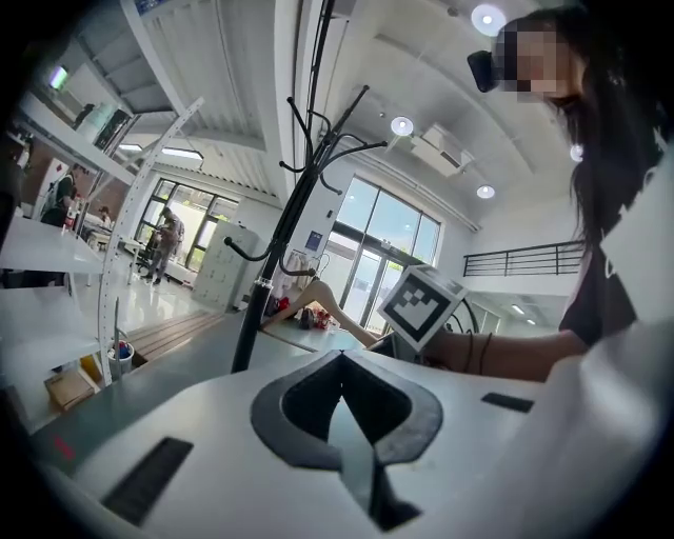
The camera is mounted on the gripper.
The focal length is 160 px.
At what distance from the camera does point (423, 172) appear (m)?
It's 4.342m away.
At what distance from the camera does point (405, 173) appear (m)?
It's 4.161m away.
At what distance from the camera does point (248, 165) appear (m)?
It's 2.676m away.
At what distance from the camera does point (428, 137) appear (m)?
It's 3.134m away.
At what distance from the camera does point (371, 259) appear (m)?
It's 4.393m away.
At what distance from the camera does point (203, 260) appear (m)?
It's 2.900m away.
